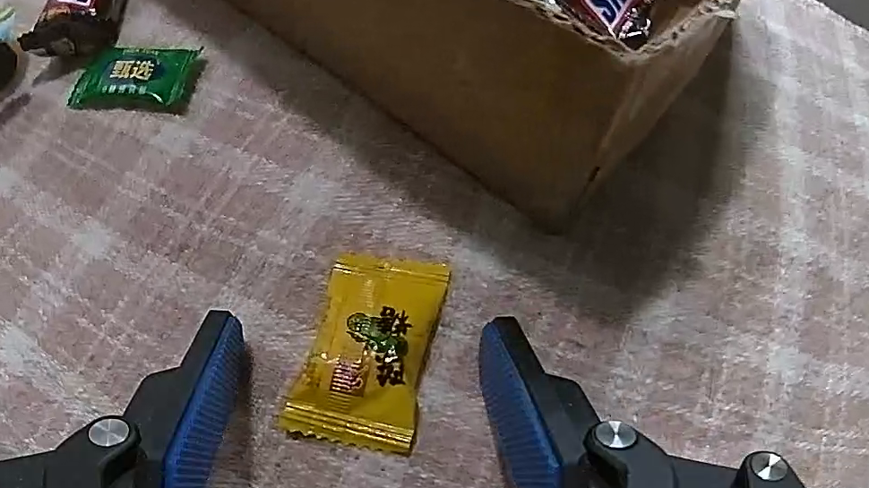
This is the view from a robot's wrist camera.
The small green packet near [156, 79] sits 17.0 centimetres from the camera.
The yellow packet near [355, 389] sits 11.2 centimetres from the camera.
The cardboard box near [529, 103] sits 11.0 centimetres from the camera.
